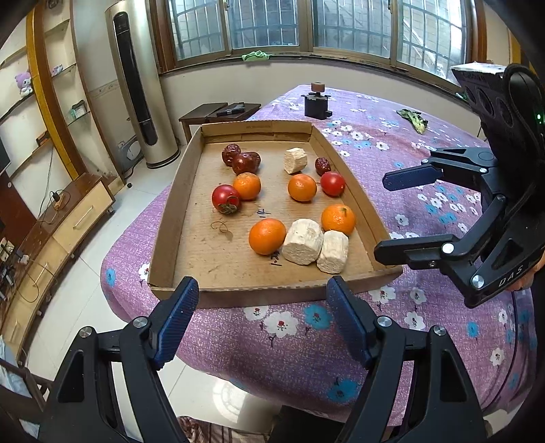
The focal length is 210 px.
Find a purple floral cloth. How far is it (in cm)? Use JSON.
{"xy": [286, 354], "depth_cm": 13.9}
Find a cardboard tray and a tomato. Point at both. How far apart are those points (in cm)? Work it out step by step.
Cardboard tray: pixel (231, 276), depth ≈ 18.0 cm
Tomato: pixel (332, 182), depth ≈ 24.3 cm
Difference in the image plane ≈ 14.8 cm
Depth difference = 24.3 - 18.0 = 6.3 cm
Distance = sqrt(difference in the image plane^2 + depth difference^2) = sqrt(14.8^2 + 6.3^2) = 16.1 cm
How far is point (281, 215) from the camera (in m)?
0.23
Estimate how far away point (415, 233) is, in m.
0.21
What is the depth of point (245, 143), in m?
0.35
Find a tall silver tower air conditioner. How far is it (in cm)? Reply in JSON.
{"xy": [152, 106], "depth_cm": 144.9}
